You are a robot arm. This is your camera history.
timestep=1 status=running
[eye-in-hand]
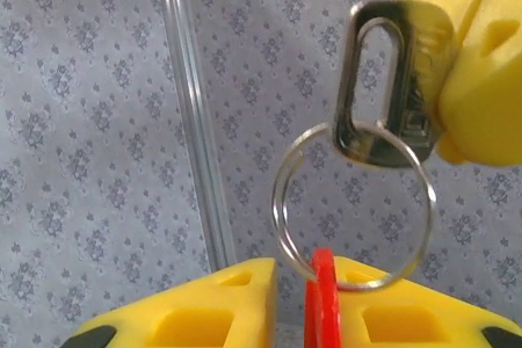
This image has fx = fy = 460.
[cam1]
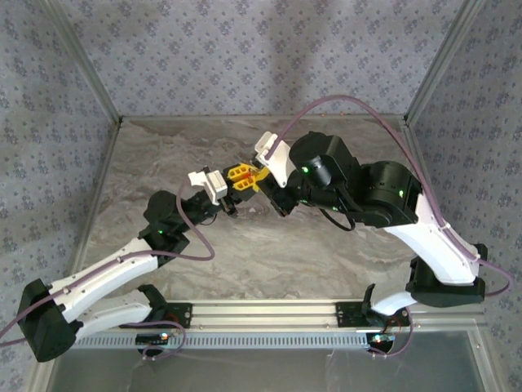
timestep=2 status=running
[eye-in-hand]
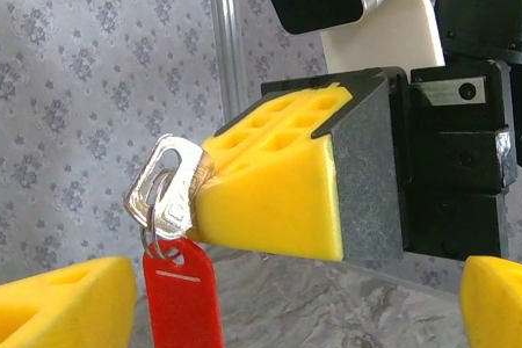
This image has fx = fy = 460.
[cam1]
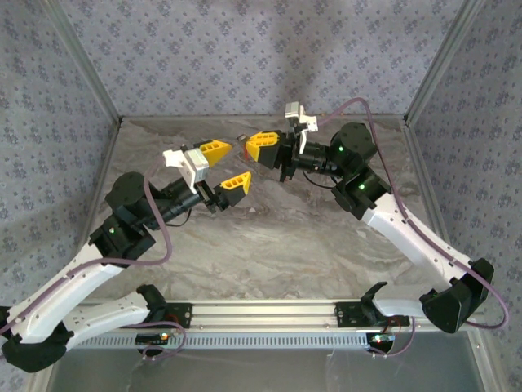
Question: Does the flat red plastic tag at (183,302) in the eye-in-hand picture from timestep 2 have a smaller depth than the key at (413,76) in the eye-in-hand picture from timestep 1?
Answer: no

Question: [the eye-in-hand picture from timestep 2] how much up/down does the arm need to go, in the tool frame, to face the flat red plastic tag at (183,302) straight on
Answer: down by 0.026 m

